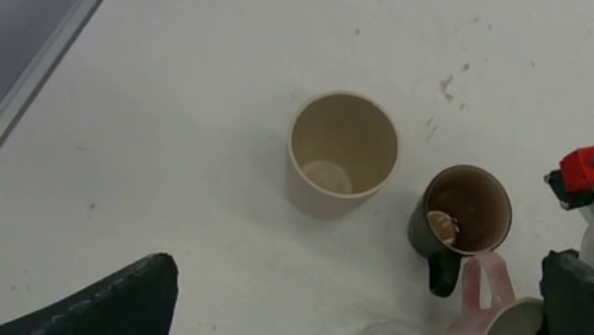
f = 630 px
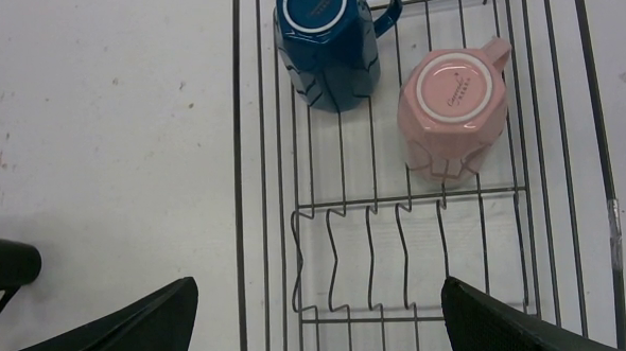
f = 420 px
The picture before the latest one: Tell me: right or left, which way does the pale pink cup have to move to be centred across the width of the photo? left
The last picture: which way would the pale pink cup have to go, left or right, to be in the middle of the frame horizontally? left
